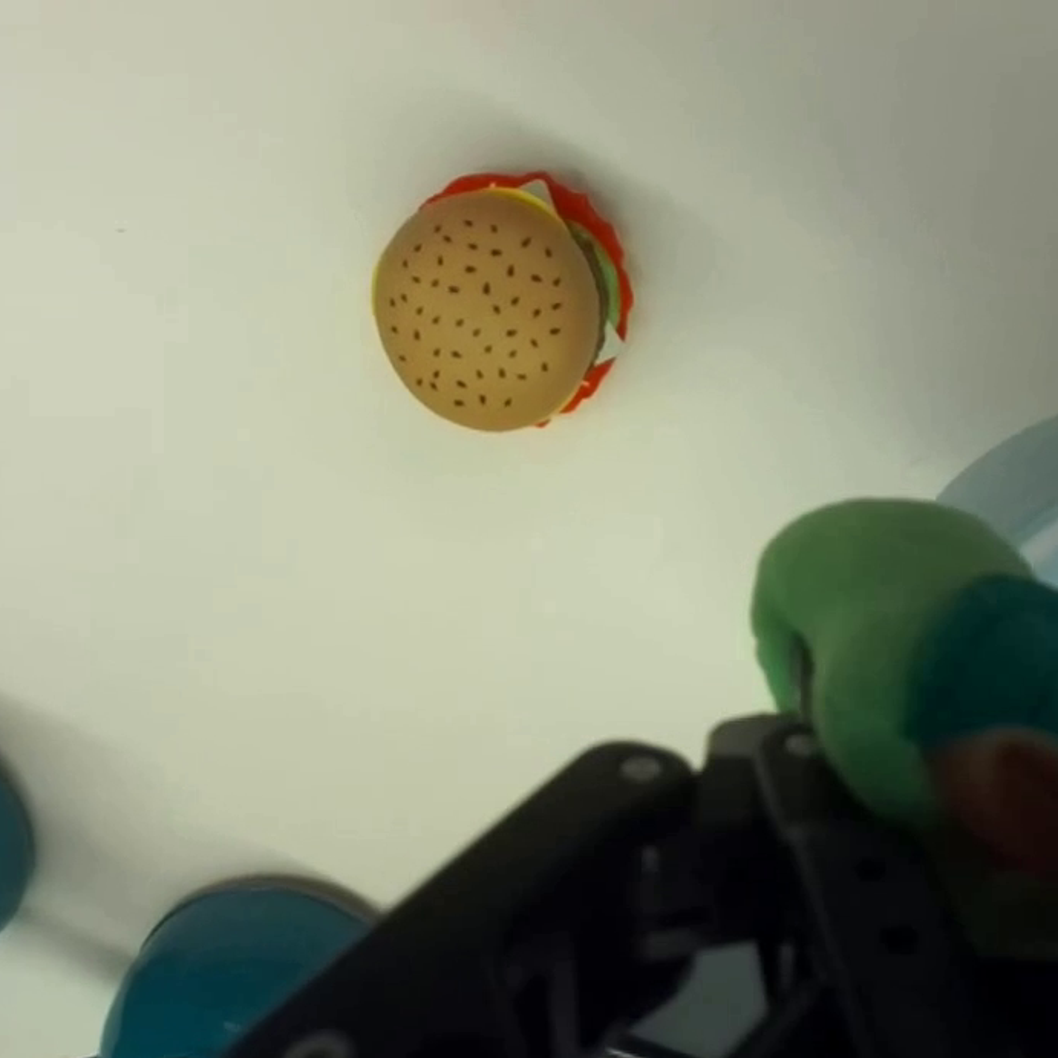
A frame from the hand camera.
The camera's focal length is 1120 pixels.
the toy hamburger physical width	3 inches
